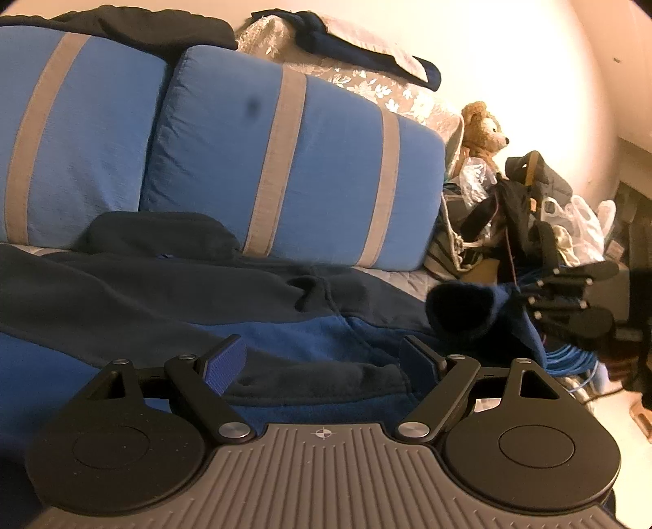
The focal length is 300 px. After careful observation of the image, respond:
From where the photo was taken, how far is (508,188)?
0.644 meters

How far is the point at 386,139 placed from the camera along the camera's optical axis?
516mm

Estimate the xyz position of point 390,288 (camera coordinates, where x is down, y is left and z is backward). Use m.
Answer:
(0.027, -0.102, -0.462)

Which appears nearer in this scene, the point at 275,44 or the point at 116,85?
the point at 116,85

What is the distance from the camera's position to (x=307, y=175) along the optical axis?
17.72 inches

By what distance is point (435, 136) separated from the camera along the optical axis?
599 mm

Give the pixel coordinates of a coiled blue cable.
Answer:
(571, 358)

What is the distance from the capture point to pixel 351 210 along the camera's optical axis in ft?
1.676

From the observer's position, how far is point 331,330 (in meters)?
0.363

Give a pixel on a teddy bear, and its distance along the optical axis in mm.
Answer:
(485, 130), 793 mm

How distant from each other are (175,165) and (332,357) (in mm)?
320

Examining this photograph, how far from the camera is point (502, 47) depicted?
788 mm

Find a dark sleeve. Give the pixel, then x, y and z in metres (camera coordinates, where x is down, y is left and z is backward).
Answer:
(318, 379), at (0.091, 0.006, -0.243)

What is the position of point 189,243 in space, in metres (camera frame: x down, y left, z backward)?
(-0.034, 0.165, -0.340)

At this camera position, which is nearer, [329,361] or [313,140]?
[329,361]

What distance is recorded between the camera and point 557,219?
2.530ft

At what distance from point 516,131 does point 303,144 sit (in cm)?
116.4

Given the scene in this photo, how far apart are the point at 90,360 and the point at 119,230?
19.0 cm

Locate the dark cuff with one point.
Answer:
[461, 309]

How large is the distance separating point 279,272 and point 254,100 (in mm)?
257

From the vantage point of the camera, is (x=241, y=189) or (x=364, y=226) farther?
(x=364, y=226)
